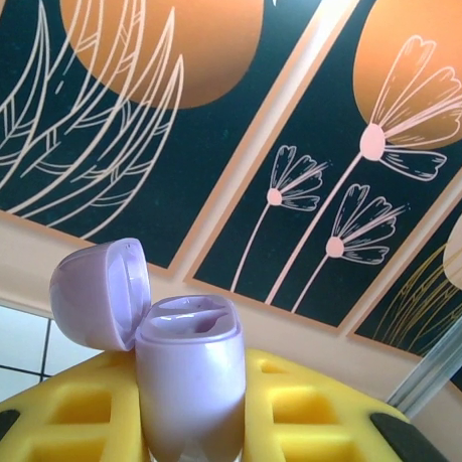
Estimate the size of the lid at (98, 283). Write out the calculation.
Real span: about 1.9 cm
Edge pixels: (94, 247), (107, 349)
Span in pixels = sqrt((107 - 94)^2 + (349 - 247)^2) = 103 px
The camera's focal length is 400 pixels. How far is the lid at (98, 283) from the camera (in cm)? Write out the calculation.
Distance from the camera = focal length * real span / span in pixels = 400 * 1.9 / 103 = 7.4 cm
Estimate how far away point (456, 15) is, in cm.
51.0
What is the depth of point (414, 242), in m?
0.668
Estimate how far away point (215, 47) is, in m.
0.467
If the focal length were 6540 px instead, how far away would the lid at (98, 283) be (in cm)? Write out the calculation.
Distance from the camera = focal length * real span / span in pixels = 6540 * 1.9 / 103 = 120.6 cm
